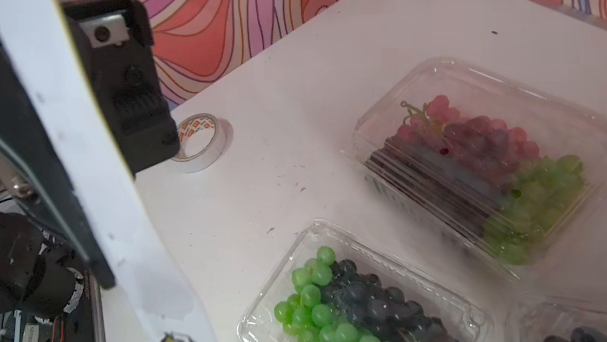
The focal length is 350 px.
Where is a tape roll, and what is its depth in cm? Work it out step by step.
Location: (200, 131)
Edges: (194, 171), (206, 113)
Span in pixels = √((206 - 194)² + (171 - 113)²) = 59 px
Real span ≈ 9.7 cm
Depth = focal length × real span / span in pixels = 350 × 9.7 / 59 = 57.5 cm
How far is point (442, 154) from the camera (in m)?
0.33
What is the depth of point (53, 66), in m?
0.06
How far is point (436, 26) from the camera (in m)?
0.53
